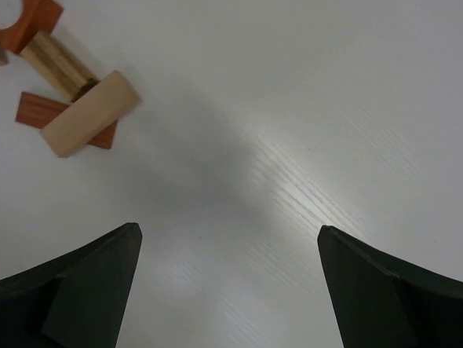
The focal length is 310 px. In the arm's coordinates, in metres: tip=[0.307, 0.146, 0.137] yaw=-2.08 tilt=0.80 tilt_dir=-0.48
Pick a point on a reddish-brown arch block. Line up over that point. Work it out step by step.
Reddish-brown arch block: pixel (41, 13)
Spot straight below the gripper: (232, 203)
Offset right in the image ≈ -0.167 m
Offset up in the image ≈ 0.169 m
Image right, in the arm's axes = (cos(yaw), sin(yaw)) = (cos(-2.08), sin(-2.08)) = (-0.487, -0.873)
Image up, in the arm's axes = (-sin(yaw), cos(yaw)) = (0.873, -0.487)
Move = offset right × image right + offset up × image up = -0.167 × (-0.487, -0.873) + 0.169 × (0.873, -0.487) = (0.229, 0.063) m
Goal = tip + move = (0.307, 0.146) + (0.229, 0.063) = (0.536, 0.209) m
Distance to move = √(0.229² + 0.063²) = 0.238 m
Lined up before the move (within 0.02 m)? 0.238 ≥ 0.02, so no
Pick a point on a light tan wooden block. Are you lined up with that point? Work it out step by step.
Light tan wooden block: pixel (112, 99)
Spot straight below the gripper: (232, 203)
Offset right in the image ≈ -0.104 m
Offset up in the image ≈ 0.093 m
Image right, in the arm's axes = (cos(yaw), sin(yaw)) = (cos(-2.08), sin(-2.08)) = (-0.487, -0.873)
Image up, in the arm's axes = (-sin(yaw), cos(yaw)) = (0.873, -0.487)
Move = offset right × image right + offset up × image up = -0.104 × (-0.487, -0.873) + 0.093 × (0.873, -0.487) = (0.132, 0.046) m
Goal = tip + move = (0.307, 0.146) + (0.132, 0.046) = (0.439, 0.192) m
Distance to move = √(0.132² + 0.046²) = 0.140 m
Lined up (within 0.02 m)? 0.140 ≥ 0.02, so no
